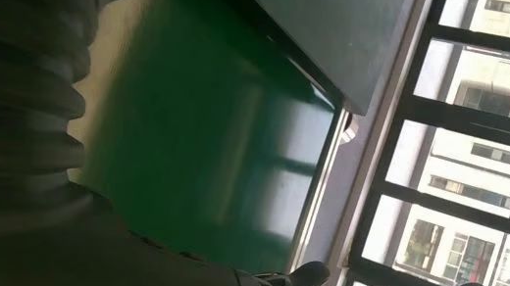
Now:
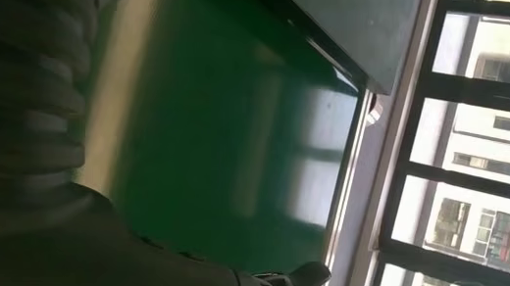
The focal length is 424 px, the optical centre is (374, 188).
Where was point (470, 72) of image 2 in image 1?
[450, 99]
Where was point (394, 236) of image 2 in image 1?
[365, 254]
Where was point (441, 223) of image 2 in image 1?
[414, 245]
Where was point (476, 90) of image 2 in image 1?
[455, 116]
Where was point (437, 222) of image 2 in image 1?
[410, 243]
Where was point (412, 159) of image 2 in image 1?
[388, 178]
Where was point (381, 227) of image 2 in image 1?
[352, 245]
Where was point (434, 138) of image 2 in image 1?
[411, 160]
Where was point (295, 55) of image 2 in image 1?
[274, 70]
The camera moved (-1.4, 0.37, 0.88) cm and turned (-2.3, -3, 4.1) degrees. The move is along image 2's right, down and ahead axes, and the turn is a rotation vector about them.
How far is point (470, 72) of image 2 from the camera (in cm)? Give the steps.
Match in image 1: (450, 99)
Lens distortion: small
Corrected for the turn = (450, 99) rotated by (2.3, 3, -4.1) degrees = (467, 74)
Parallax in x = 467 - 470 = -3 px, too small to triangulate
Depth ≈ 289.2 cm
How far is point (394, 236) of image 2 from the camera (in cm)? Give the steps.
Match in image 1: (365, 254)
Lens distortion: small
Corrected for the turn = (365, 254) rotated by (2.3, 3, -4.1) degrees = (391, 236)
Parallax in x = 391 - 394 = -3 px, too small to triangulate
Depth ≈ 289.0 cm
